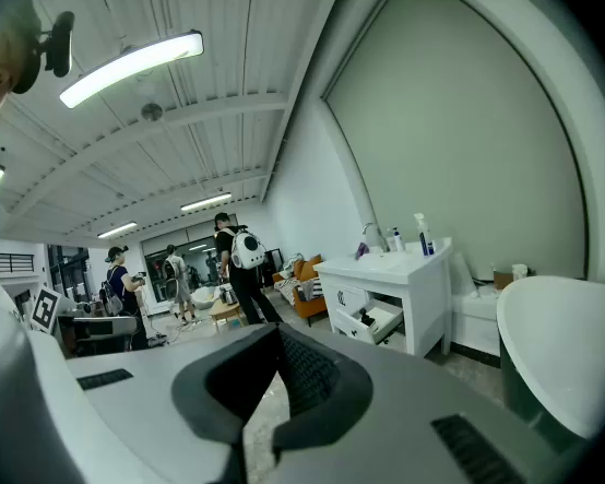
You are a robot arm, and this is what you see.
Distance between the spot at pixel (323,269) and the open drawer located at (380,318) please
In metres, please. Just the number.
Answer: 0.63
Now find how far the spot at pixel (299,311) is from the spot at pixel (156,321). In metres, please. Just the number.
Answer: 4.09
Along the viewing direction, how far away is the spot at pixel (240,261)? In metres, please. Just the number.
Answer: 1.73
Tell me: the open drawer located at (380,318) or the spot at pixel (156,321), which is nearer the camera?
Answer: open drawer located at (380,318)
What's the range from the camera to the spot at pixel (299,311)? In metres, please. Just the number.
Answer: 1.90
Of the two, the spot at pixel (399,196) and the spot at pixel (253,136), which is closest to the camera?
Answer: spot at pixel (399,196)
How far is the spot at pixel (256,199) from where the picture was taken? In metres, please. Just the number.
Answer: 4.96
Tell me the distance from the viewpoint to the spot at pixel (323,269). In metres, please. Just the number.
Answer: 1.39
